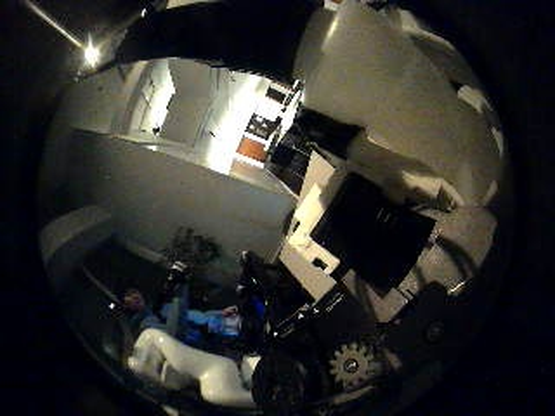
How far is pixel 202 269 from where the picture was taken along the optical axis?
2038 mm

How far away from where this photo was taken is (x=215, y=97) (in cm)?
305.7

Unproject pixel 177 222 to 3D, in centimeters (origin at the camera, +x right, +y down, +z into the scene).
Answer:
(-149.7, 26.7, 171.2)

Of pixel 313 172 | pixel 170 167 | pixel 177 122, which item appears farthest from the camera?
pixel 177 122

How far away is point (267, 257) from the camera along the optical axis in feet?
7.193

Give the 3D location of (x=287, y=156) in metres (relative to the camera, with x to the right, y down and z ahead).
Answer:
(0.212, -0.920, 2.411)

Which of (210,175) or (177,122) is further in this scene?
(177,122)

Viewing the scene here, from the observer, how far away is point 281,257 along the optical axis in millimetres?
845

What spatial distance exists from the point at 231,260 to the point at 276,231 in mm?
939

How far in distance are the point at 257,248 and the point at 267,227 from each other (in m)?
0.416

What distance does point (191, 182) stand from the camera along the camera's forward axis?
1593 millimetres

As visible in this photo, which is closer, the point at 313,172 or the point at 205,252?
the point at 313,172

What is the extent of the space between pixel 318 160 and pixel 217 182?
135.9 centimetres

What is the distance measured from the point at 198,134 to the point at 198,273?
3.736 meters

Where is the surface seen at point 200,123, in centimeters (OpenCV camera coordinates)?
(-216.8, -233.9, 306.7)

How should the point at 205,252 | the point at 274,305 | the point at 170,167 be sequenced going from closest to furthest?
the point at 274,305 → the point at 170,167 → the point at 205,252

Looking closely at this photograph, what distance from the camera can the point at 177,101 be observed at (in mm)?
2614

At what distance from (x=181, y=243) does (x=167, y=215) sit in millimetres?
480

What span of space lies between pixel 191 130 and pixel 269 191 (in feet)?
10.822

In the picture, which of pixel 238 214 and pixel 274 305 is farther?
pixel 238 214

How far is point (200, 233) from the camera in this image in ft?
6.013

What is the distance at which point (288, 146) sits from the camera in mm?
2320

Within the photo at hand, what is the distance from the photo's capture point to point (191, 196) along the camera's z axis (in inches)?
64.89
